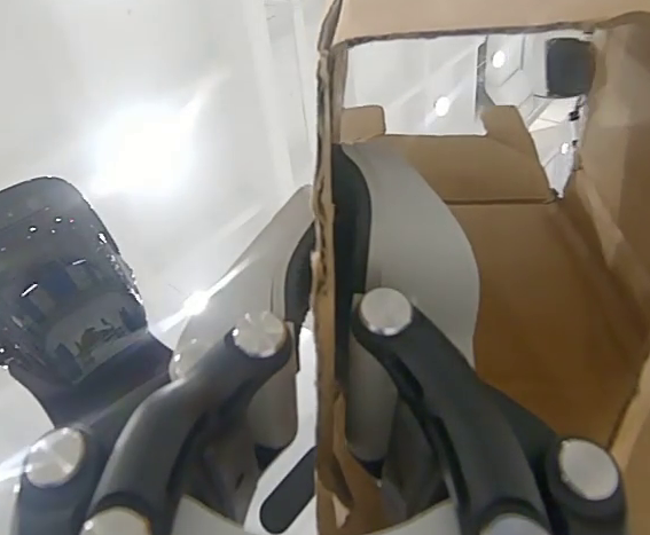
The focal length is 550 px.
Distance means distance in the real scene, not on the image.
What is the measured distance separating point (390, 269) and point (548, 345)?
86 millimetres

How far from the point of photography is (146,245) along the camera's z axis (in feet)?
12.887

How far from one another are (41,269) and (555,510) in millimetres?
572

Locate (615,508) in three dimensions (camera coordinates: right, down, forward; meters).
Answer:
(0.035, 0.028, 0.069)

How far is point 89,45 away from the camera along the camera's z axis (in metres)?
3.137

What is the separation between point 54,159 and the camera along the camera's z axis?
328.1 centimetres

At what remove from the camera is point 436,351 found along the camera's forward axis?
0.084 m

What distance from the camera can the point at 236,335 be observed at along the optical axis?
3.51 inches

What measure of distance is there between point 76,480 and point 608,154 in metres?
0.161

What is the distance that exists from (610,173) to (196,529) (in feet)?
0.491

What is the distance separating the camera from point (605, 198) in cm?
16.5

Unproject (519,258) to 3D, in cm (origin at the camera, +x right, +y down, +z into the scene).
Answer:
(6.7, -0.4, 18.6)

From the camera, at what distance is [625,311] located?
15.0 centimetres

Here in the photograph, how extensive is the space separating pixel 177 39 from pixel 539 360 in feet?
12.471

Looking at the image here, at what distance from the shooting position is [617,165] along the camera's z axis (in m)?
0.158

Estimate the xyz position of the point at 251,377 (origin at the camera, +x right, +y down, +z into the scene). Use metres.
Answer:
(-0.010, 0.016, 0.085)

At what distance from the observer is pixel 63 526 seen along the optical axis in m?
0.069
